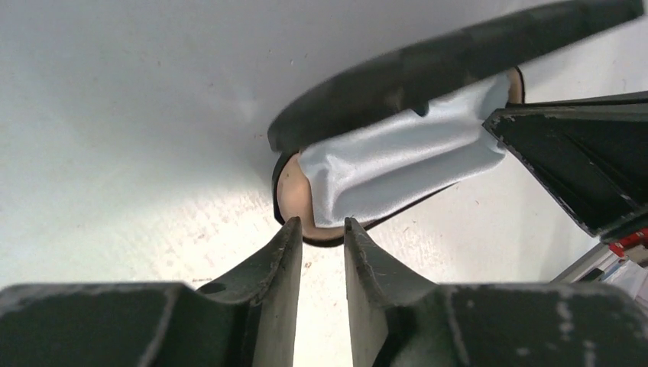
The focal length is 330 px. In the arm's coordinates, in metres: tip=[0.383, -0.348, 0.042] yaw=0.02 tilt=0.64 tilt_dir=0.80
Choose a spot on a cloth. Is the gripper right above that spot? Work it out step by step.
Cloth: at (383, 164)
Spot straight below the gripper: (308, 209)
Offset right in the picture: about 0.045 m
Offset up in the picture: about 0.014 m
Picture right, in the arm's axes = (cos(yaw), sin(yaw)) = (cos(0.02), sin(0.02)) = (1.000, 0.020)
Picture up, in the arm's axes = (-sin(yaw), cos(yaw)) = (-0.020, 1.000)
Move = offset right * picture right + offset up * picture up = 0.045 * (1.000, 0.020) + 0.014 * (-0.020, 1.000) = (0.045, 0.015) m
New position = tip + move = (0.383, -0.348) + (0.045, 0.015) = (0.428, -0.333) m
Length of the move = sqrt(0.045^2 + 0.015^2) = 0.047 m
Lined up (within 0.02 m)? 0.047 >= 0.02, so no
